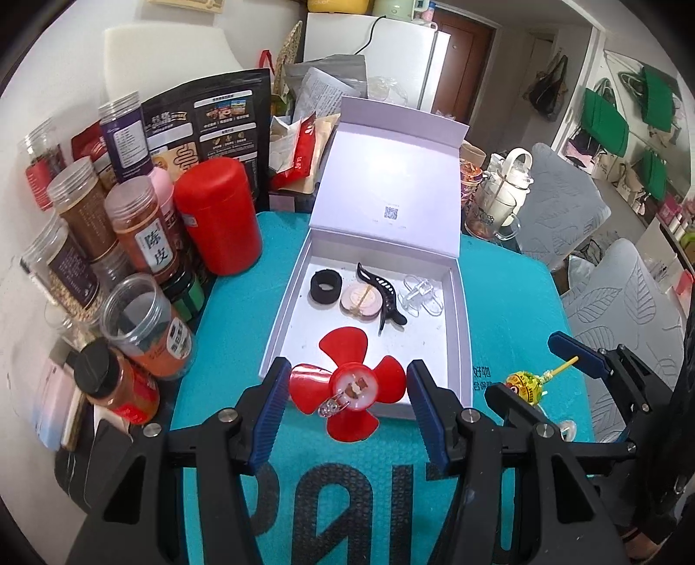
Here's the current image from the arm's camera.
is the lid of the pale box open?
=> yes, the lid is standing open.
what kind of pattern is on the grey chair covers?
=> a leaf pattern
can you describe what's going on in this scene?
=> a gripper is over a table with a teal cover, with a red four-bladed thing between its jaws. an open pale box with a few small items sits in front of it, and jars and containers are crowded along the left side. there's another black gripper on the right, near some chairs and green bags.
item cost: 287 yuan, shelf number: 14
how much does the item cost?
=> the item costs 287 yuan.
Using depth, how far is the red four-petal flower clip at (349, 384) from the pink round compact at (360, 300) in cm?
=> 25.9 cm
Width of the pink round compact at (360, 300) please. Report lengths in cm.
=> 5.5 cm
